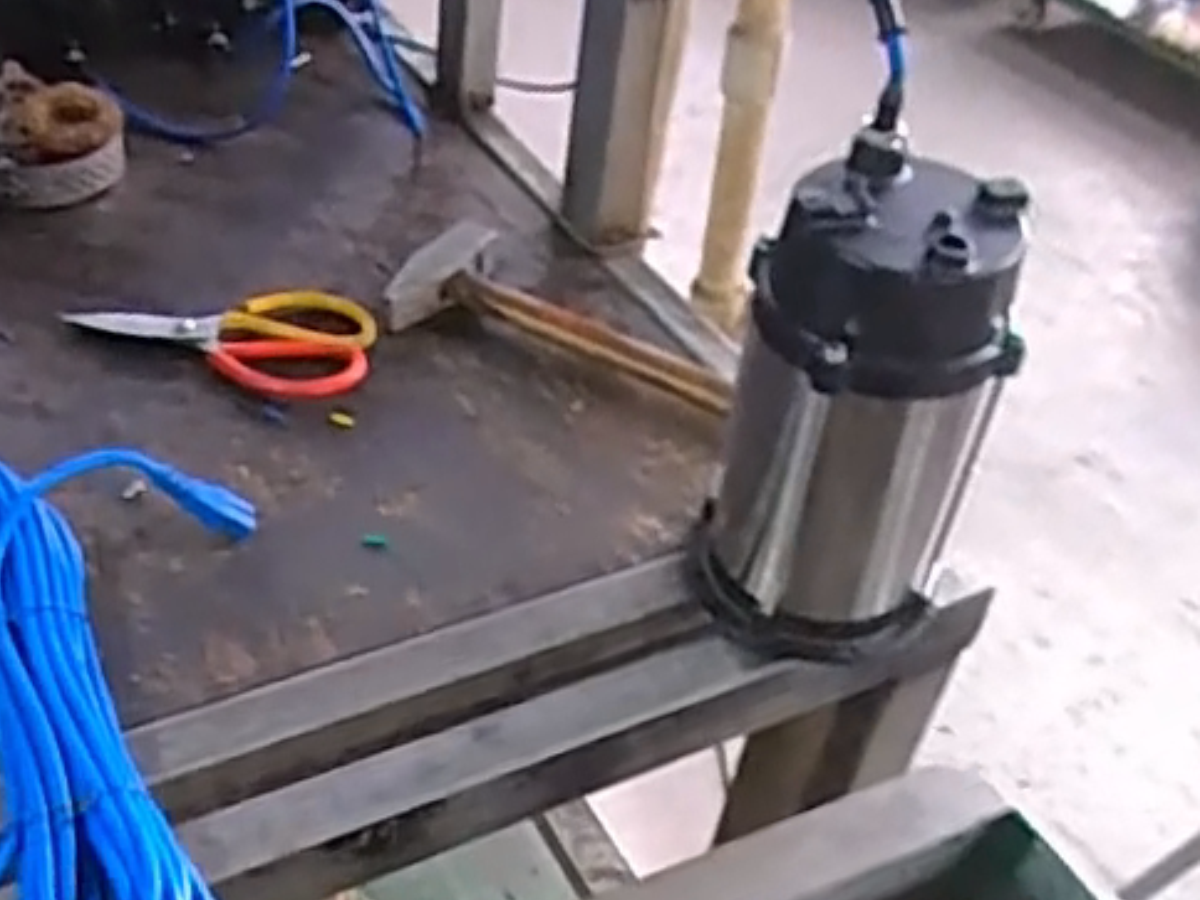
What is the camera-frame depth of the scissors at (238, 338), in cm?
96.8
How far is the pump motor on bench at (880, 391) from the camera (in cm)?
74.0
